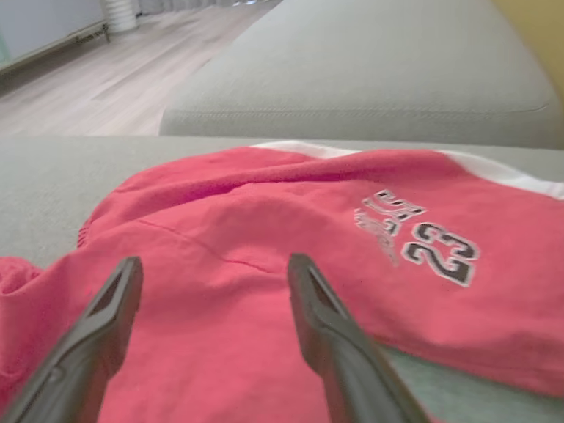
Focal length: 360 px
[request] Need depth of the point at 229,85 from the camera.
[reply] 56.7 centimetres
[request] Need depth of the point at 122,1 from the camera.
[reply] 291.0 centimetres
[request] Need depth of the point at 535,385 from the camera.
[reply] 14.4 centimetres
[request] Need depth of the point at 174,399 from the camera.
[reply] 12.5 centimetres
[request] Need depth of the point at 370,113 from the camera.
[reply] 49.4 centimetres
